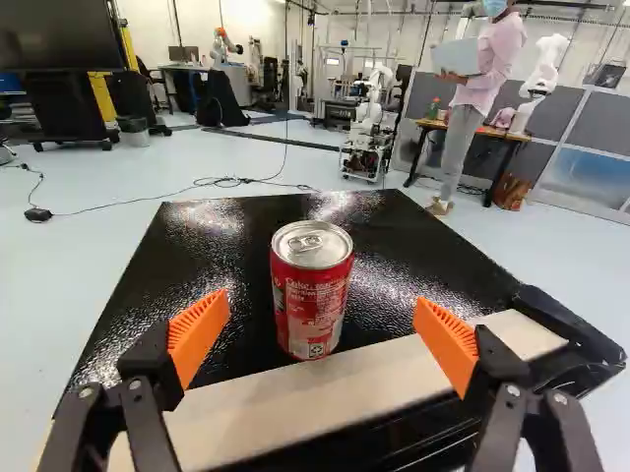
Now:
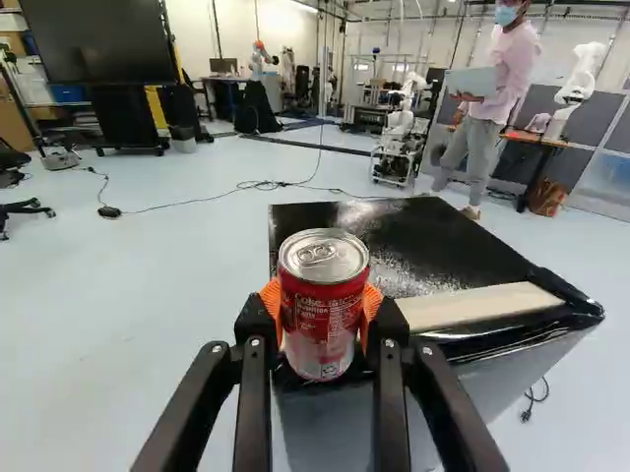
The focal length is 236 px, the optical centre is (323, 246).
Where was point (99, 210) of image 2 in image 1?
[26, 213]
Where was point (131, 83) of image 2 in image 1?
[72, 69]
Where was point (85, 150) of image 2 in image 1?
[21, 145]
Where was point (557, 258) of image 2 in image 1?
[524, 252]
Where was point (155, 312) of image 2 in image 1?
[76, 335]
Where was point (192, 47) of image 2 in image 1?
[149, 33]
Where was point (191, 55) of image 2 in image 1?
[148, 42]
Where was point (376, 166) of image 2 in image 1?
[345, 161]
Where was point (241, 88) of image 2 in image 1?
[204, 78]
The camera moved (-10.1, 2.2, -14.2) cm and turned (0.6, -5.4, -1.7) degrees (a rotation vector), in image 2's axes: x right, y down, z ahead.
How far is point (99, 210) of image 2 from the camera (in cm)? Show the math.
Match in image 1: (26, 213)
Lens distortion: too large to triangulate
Depth ≈ 201.3 cm
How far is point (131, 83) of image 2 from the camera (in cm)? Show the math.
Match in image 1: (72, 69)
Lens distortion: too large to triangulate
Depth ≈ 283.4 cm
